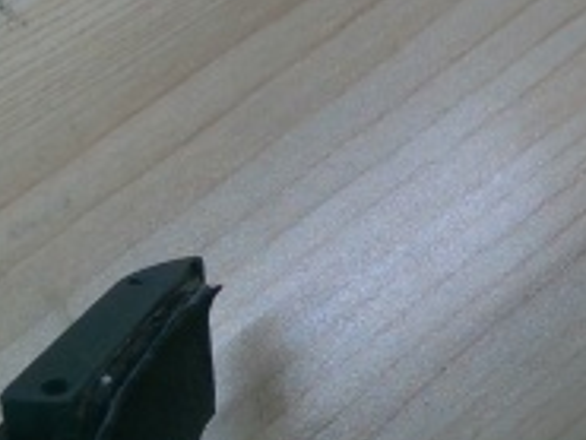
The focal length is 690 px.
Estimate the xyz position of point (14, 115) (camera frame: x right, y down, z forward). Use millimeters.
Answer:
(-53, -20, 142)

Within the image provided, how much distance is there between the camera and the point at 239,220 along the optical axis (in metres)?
0.128

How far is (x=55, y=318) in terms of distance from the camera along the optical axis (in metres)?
0.127

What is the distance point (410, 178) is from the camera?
0.412 ft

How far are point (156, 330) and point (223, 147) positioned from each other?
0.059 metres

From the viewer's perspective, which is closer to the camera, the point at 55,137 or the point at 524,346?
the point at 524,346

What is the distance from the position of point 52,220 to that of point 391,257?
2.48 inches

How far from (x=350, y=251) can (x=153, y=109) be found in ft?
0.157

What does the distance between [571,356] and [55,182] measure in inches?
3.91

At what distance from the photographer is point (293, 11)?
141 mm

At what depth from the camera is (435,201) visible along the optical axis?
0.124 m

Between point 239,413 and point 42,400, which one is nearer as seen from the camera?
point 42,400

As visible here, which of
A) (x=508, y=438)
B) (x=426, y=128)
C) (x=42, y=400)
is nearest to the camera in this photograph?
(x=42, y=400)

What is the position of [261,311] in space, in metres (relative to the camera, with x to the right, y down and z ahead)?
(-0.005, 0.016, 0.122)

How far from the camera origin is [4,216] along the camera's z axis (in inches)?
5.34

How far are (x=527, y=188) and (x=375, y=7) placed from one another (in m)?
0.048

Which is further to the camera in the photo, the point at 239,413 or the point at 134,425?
the point at 239,413

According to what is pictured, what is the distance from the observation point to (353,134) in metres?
0.130

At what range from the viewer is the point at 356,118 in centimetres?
13.1

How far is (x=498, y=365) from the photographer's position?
0.369 feet

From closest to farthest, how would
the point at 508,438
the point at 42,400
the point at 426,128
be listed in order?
the point at 42,400, the point at 508,438, the point at 426,128

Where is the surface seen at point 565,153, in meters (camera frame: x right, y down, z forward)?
(0.050, -0.012, 0.123)

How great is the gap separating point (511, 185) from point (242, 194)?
1.95 inches
